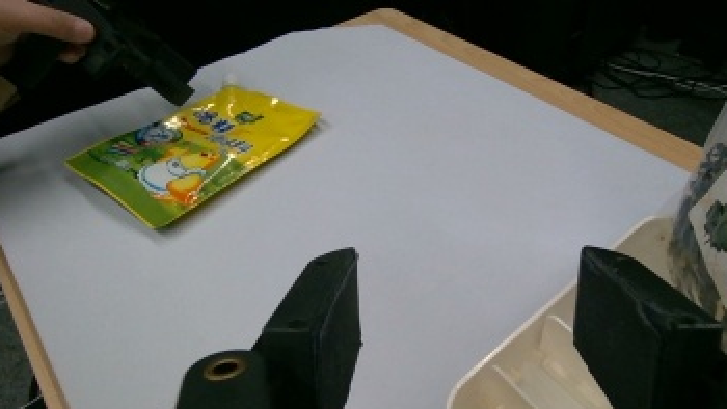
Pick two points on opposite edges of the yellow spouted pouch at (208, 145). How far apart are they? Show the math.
Physical size ≈ 20.2 cm
Endpoints: (110, 195), (292, 104)
Apparent size = sqrt((292 - 110)^2 + (195 - 104)^2) = 203 px
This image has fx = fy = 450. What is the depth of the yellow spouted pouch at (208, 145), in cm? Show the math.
Depth = focal length * physical size / apparent size = 450 * 20.2 / 203 = 44.8 cm
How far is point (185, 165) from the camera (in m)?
0.42
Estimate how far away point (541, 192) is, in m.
0.42
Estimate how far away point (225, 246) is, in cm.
37.8
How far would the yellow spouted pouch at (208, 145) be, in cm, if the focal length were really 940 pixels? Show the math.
Depth = focal length * physical size / apparent size = 940 * 20.2 / 203 = 93.5 cm
